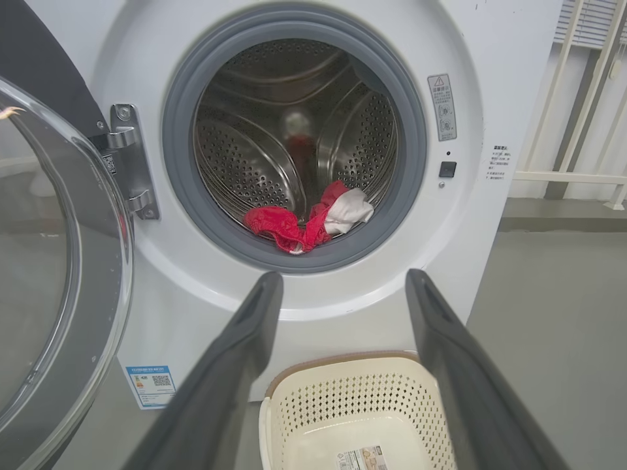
Looking at this photo, is point (615,18) or point (165,104) farther from where the picture was taken?
point (615,18)
How far does the camera sit from point (608,138)?
about 1073 mm
What's the camera's distance to point (351,281)?
about 500 mm
How far into the scene is point (383,408), counting from the camera?
about 571 mm
Depth to point (626,181), please.
about 1132 mm
At what distance from the camera does point (492,114) appear?
about 371 mm
